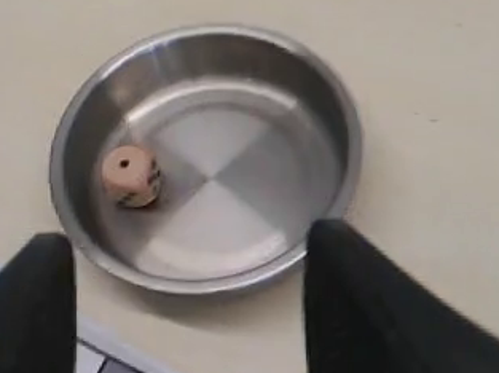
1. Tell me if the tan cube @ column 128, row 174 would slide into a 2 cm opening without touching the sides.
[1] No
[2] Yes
1
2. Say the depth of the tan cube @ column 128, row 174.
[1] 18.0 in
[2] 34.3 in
1
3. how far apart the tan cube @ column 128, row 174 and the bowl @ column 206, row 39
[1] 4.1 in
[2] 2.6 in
1
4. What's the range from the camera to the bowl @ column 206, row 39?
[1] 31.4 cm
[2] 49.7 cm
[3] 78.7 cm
2
